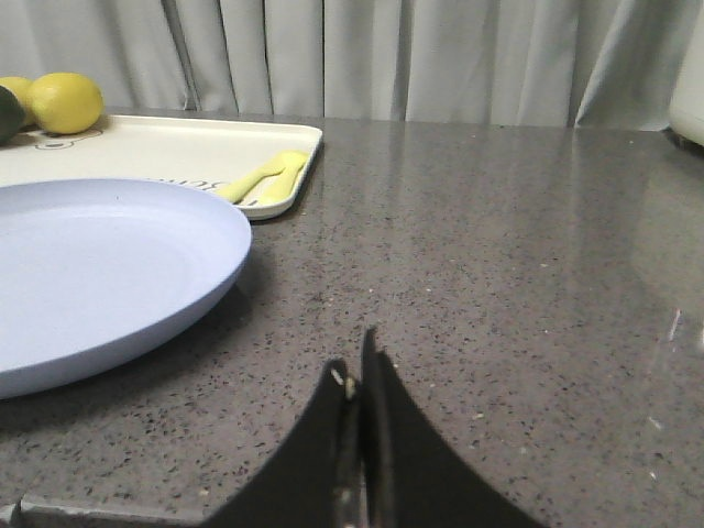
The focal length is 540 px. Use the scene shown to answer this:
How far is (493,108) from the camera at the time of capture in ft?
2.42

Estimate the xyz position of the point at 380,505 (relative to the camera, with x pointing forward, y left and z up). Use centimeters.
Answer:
(6.8, -0.4, -3.2)

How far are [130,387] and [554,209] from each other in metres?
0.36

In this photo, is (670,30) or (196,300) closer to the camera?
(196,300)

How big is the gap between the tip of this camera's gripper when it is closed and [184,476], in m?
0.11

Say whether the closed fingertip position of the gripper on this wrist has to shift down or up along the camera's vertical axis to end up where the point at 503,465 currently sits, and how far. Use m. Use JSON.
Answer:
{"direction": "down", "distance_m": 0.049}

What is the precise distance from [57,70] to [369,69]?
0.43 metres

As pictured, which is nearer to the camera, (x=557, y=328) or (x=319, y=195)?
(x=557, y=328)

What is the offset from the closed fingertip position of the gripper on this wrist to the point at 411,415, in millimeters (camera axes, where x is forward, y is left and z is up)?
(-29, -7, 6)

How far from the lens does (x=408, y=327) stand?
0.29 meters

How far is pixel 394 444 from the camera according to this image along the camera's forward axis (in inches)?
3.12

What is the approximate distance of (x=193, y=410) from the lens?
0.742ft

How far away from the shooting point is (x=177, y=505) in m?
0.18

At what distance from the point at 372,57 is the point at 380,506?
28.26 inches

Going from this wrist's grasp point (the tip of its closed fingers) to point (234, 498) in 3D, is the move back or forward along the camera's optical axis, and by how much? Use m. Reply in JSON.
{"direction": "back", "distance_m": 0.049}

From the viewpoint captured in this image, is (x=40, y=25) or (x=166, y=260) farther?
(x=40, y=25)

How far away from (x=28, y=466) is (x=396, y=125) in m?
0.60

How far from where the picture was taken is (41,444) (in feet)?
0.68

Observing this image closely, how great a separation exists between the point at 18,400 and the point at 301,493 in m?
0.21

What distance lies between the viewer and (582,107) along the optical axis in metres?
0.72

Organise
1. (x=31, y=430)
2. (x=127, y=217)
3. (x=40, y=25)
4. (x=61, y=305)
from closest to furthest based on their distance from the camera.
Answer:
(x=31, y=430)
(x=61, y=305)
(x=127, y=217)
(x=40, y=25)

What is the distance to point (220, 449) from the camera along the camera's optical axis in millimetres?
208

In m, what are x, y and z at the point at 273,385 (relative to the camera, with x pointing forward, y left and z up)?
(0.242, 0.034, -0.060)

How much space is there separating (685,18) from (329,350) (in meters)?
0.65

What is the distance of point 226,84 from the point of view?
2.435 feet

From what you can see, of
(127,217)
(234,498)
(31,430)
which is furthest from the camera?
(127,217)

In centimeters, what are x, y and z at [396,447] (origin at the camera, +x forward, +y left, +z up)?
(7.8, -0.7, -2.8)
